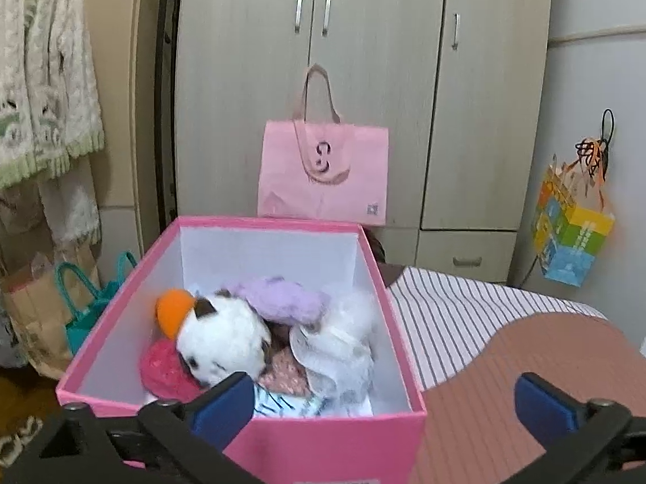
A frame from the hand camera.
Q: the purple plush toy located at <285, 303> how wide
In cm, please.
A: 3.5 cm
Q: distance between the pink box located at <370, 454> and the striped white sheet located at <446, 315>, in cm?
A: 32.7 cm
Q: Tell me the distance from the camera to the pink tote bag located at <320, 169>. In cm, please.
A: 100.7 cm
